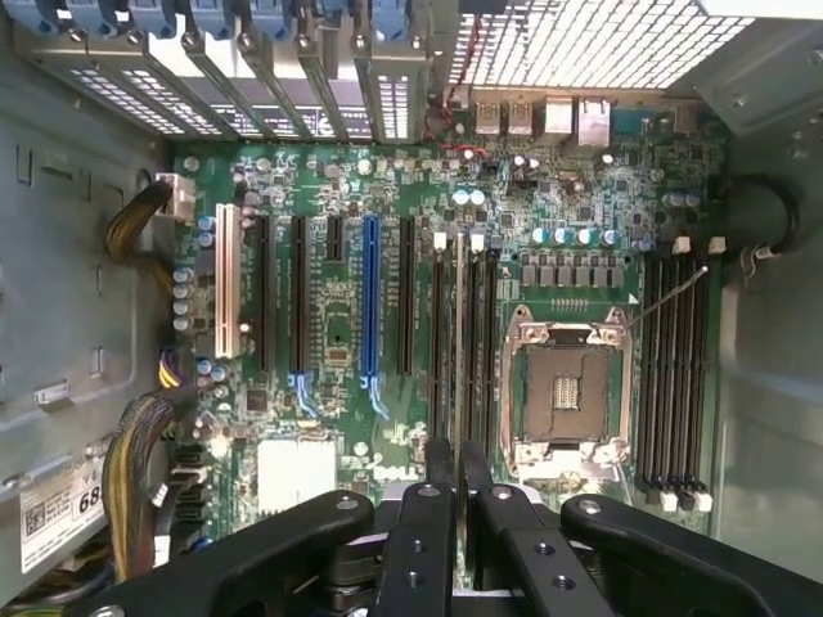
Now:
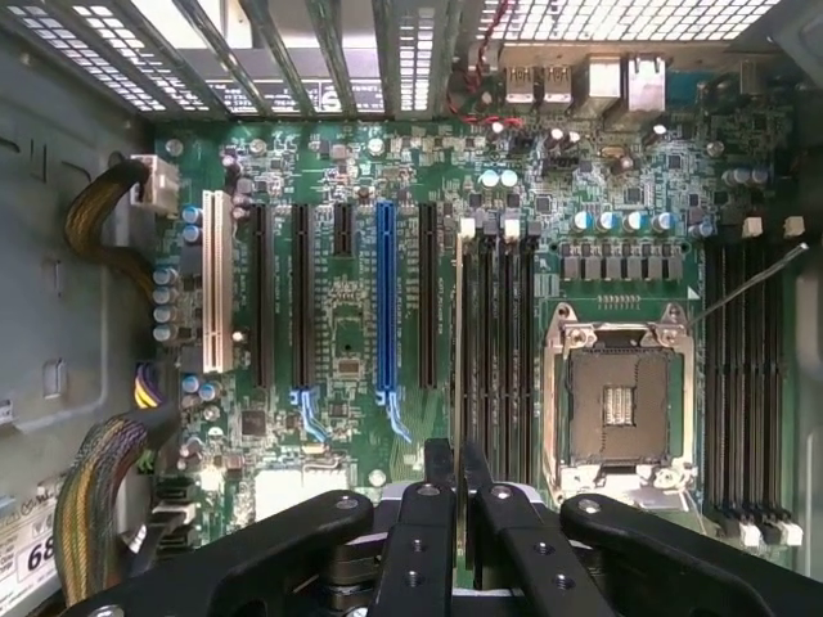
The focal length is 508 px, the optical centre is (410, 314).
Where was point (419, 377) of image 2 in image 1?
[397, 365]
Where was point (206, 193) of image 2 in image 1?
[219, 206]
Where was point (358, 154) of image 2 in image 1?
[348, 173]
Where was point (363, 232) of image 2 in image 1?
[352, 240]
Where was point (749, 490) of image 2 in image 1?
[673, 465]
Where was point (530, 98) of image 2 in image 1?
[496, 130]
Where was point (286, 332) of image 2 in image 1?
[285, 324]
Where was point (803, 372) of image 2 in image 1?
[723, 368]
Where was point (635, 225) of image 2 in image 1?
[585, 240]
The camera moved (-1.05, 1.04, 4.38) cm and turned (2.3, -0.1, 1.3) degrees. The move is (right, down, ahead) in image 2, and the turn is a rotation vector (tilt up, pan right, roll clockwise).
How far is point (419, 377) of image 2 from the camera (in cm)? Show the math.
Match in image 1: (397, 365)
Lens distortion: small
With the camera's turn undone = (397, 365) rotated by (-2.3, 0.1, -1.3) degrees = (399, 386)
Disparity in x = 399 - 419 = -20 px
Pixels from centre = 399 - 410 = -11 px
Depth = (focal length * move right - pixels from centre * move ahead) / disparity = (508 * (-1.05) - (-11) * 4.38) / (-20) = (-533.4 - (-48.18)) / (-20) = -485.22 / (-20) = 24.3 cm
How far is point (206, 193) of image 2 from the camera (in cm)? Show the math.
Match in image 1: (219, 206)
Lens distortion: small
With the camera's turn undone = (219, 206) rotated by (-2.3, 0.1, -1.3) degrees = (219, 232)
Disparity in y = 232 - 193 = 39 px
Pixels from centre = 232 - 314 = -82 px
Depth = (focal length * move down - pixels from centre * move ahead) / disparity = (508 * 1.04 - (-82) * 4.38) / 39 = (528.32 - (-359.16)) / 39 = 887.48 / 39 = 22.8 cm
